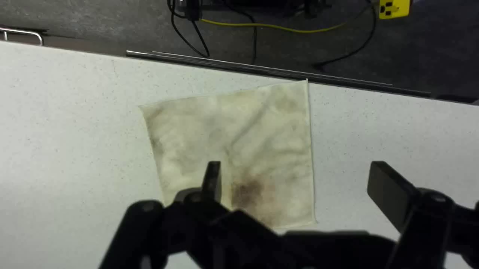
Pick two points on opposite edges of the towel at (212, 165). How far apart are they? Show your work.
Real span ≈ 29.3 cm
Edges: (157, 173), (312, 151)
Span in pixels = √((312 − 157)² + (173 − 151)²) = 157 px
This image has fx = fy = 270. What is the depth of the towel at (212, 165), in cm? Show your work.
Distance = focal length × real span / span in pixels = 270 × 29.3 / 157 = 50.4 cm
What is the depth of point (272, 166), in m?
0.512
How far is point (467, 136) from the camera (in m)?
0.501
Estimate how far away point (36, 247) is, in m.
0.569
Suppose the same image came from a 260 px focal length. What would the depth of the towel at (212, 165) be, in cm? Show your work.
Distance = focal length × real span / span in pixels = 260 × 29.3 / 157 = 48.5 cm
